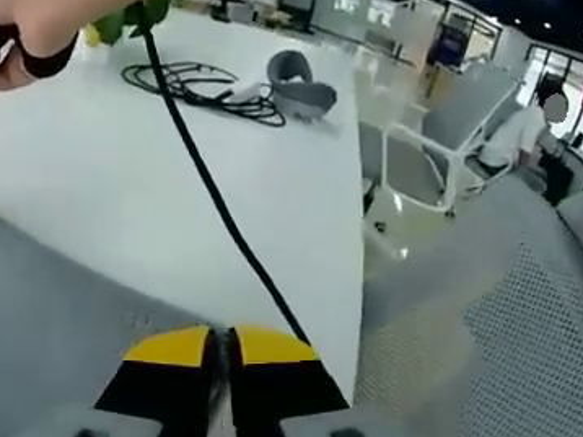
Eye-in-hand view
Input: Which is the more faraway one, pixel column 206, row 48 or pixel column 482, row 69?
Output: pixel column 482, row 69
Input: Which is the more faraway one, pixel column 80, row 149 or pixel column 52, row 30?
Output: pixel column 80, row 149
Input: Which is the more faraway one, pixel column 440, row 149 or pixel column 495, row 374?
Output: pixel column 440, row 149
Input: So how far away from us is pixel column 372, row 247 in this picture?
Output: approximately 1722 millimeters
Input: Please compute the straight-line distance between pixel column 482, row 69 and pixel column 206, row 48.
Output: approximately 1230 millimeters
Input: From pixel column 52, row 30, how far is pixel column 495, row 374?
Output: approximately 348 millimeters
